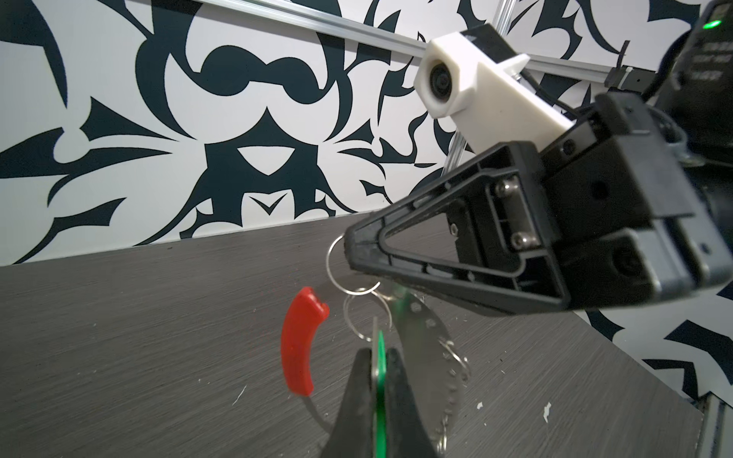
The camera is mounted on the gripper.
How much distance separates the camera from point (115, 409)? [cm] around 29.3 centimeters
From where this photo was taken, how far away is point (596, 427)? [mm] around 390 millimeters
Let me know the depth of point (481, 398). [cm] around 39.1 centimeters
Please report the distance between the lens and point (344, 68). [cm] around 56.4 centimeters
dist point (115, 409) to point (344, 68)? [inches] around 24.6 inches
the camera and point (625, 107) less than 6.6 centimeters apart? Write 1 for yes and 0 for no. 0
